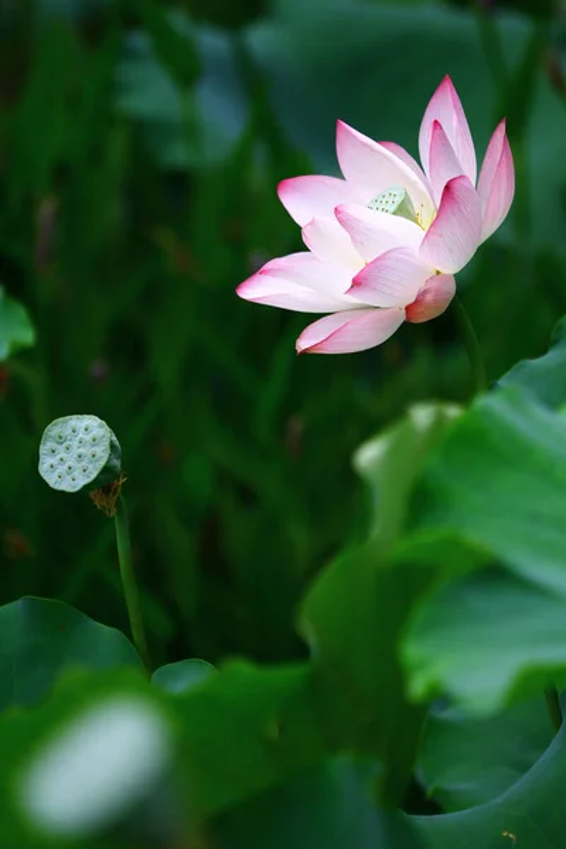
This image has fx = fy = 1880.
How far into the scene is the pink petal at <495, 181>, counting from the camera?
a) 33.7 cm b) 64.7 cm c) 238.1 cm d) 124.1 cm
d
which one is more distant the green seed pod center at <79, 454> or the spot at <435, 510>
a) the green seed pod center at <79, 454> b) the spot at <435, 510>
a
How far into the scene is the pink lotus flower, counting from the camera?
a) 123.5 cm b) 70.6 cm c) 23.1 cm d) 40.3 cm
a
Tell me the distance from the viewpoint to the flower stem at <130, 582>.
a) 172.5 cm b) 366.3 cm c) 118.3 cm d) 251.3 cm
c
